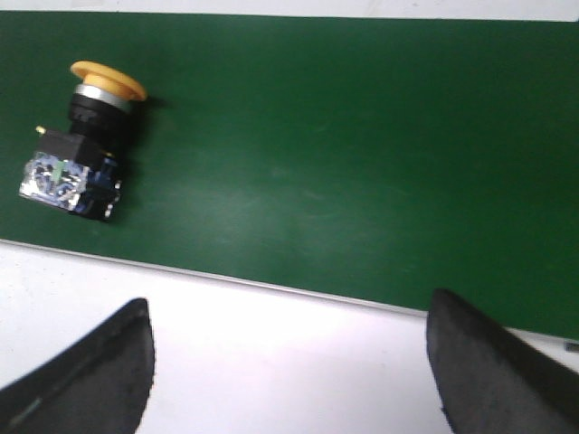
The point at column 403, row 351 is 0.00 meters above the table.
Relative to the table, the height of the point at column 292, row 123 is 0.07 meters.
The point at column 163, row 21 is 0.07 meters above the table.
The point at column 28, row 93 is 0.07 meters above the table.
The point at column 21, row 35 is 0.07 meters above the table.
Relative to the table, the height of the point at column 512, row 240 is 0.07 meters.
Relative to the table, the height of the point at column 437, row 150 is 0.07 meters.
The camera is 0.29 meters above the table.
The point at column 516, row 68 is 0.07 meters above the table.
